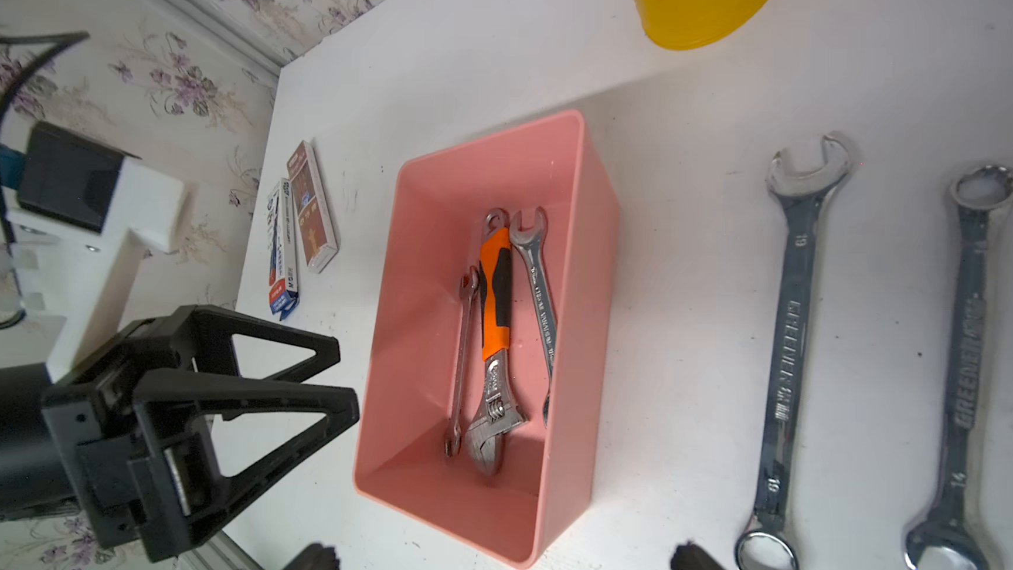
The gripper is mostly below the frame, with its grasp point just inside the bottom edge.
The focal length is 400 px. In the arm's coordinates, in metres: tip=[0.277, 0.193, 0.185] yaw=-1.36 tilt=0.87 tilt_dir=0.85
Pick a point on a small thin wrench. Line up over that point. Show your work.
Small thin wrench: pixel (469, 281)
Going straight down, the gripper lands at: (666, 482)
Error right in the image ≈ -0.150 m
Error up in the image ≈ 0.148 m
Image right, in the arm's axes = (cos(yaw), sin(yaw)) = (cos(-1.36), sin(-1.36)) = (0.209, -0.978)
Image up, in the arm's axes = (-sin(yaw), cos(yaw)) = (0.978, 0.209)
Move = error right × image right + error up × image up = -0.150 × (0.209, -0.978) + 0.148 × (0.978, 0.209) = (0.113, 0.178) m
Target = tip + move = (0.277, 0.193) + (0.113, 0.178) = (0.390, 0.371) m
Length of the move = √(0.113² + 0.178²) = 0.211 m
Lined up to begin with (within 0.02 m)? 0.211 ≥ 0.02, so no
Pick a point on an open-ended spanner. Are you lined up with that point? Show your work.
Open-ended spanner: pixel (942, 530)
Going straight down, the gripper lands at: (666, 482)
Error right in the image ≈ 0.115 m
Error up in the image ≈ -0.009 m
Image right, in the arm's axes = (cos(yaw), sin(yaw)) = (cos(-1.36), sin(-1.36)) = (0.209, -0.978)
Image up, in the arm's axes = (-sin(yaw), cos(yaw)) = (0.978, 0.209)
Move = error right × image right + error up × image up = 0.115 × (0.209, -0.978) + (-0.009) × (0.978, 0.209) = (0.015, -0.114) m
Target = tip + move = (0.277, 0.193) + (0.015, -0.114) = (0.292, 0.079) m
Length of the move = √(0.015² + (-0.114)²) = 0.115 m
Lined up (within 0.02 m)? 0.115 ≥ 0.02, so no
